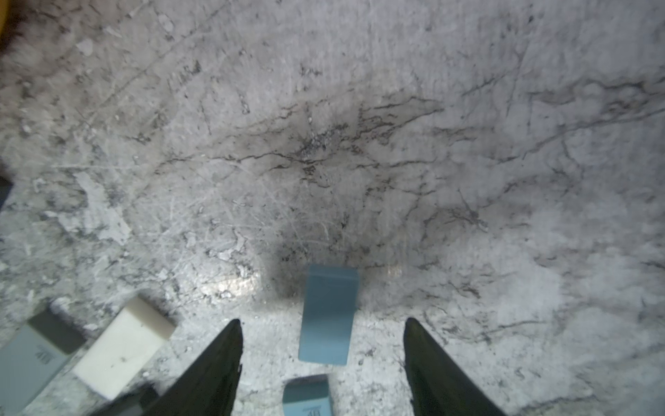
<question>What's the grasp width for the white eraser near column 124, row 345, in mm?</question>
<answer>24 mm</answer>
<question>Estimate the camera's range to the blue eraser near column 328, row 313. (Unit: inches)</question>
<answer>4.4 in</answer>
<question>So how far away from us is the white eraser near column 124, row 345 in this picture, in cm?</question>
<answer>11.3 cm</answer>
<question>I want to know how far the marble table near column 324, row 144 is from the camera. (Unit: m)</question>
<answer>0.109 m</answer>
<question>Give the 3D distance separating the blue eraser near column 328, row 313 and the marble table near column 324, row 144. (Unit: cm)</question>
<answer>7.5 cm</answer>
